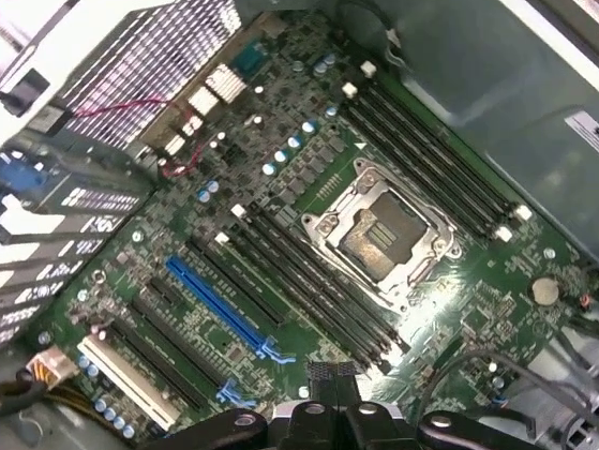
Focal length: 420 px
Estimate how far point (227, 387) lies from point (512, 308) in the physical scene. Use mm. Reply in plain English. The actual distance between point (512, 308) and point (227, 387) is close to 215 mm.
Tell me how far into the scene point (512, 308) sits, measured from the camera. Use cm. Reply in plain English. Looking through the camera, point (512, 308) is about 30.7 cm away.
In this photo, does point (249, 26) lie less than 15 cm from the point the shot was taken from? nope
